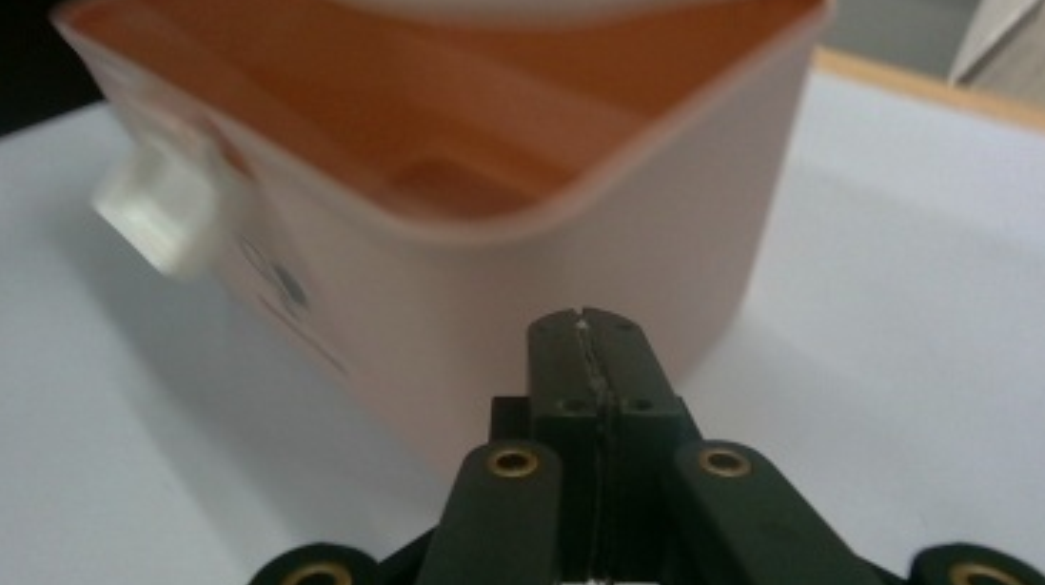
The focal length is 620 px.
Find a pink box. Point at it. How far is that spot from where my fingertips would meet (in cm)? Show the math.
Where the fingertips would meet: at (576, 360), depth ≈ 11.2 cm
Pink box: at (523, 252), depth ≈ 11.7 cm
Forward = object depth - fingertip depth = 11.7 - 11.2 = 0.5 cm
Right of the fingertips ≈ -0.9 cm
Down from the fingertips ≈ -2.0 cm
Straight-line distance = √(forward² + right² + down²) = √(0.5² + (-0.9)² + (-2.0)²) = 2.2 cm
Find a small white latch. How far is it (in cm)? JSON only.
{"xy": [164, 204], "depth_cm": 16.6}
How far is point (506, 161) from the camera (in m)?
0.335
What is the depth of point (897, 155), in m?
0.338
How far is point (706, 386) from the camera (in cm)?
24.0
